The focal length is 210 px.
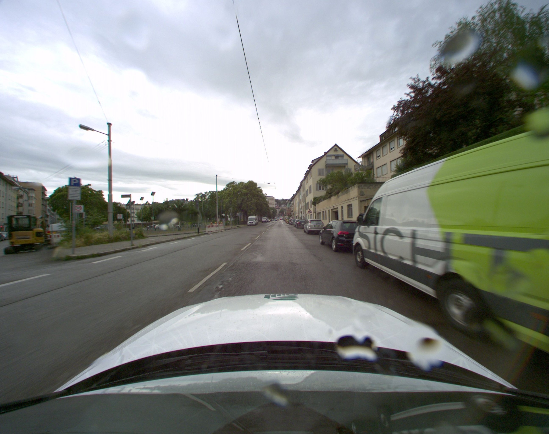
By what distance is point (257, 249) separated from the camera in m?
10.2

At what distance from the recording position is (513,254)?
2.16 m

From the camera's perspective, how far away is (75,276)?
6109 mm

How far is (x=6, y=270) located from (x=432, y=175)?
13.1 metres

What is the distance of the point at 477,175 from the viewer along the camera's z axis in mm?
2642

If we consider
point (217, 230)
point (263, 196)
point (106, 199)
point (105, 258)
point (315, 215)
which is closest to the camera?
point (105, 258)

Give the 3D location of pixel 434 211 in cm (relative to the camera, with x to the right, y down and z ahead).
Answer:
(252, -7, 332)

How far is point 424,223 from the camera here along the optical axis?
11.5 feet

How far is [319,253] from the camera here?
885 cm

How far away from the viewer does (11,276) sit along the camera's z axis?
648 cm

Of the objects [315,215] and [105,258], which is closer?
[105,258]

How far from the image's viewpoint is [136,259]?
8.59 meters

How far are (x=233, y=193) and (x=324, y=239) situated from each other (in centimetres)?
4852

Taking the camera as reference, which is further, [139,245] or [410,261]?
[139,245]

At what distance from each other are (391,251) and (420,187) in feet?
4.82

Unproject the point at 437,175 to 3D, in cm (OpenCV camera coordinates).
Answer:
(258, -64, 334)

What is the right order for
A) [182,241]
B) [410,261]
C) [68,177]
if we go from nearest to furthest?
[410,261], [68,177], [182,241]

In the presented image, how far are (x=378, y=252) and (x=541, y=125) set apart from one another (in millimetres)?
3514

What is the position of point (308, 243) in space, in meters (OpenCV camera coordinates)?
(1.77, 1.63, 12.24)

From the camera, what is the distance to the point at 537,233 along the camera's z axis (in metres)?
1.98

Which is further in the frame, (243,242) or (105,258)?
(243,242)

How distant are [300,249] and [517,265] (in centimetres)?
813

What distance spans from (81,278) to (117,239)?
1392 centimetres
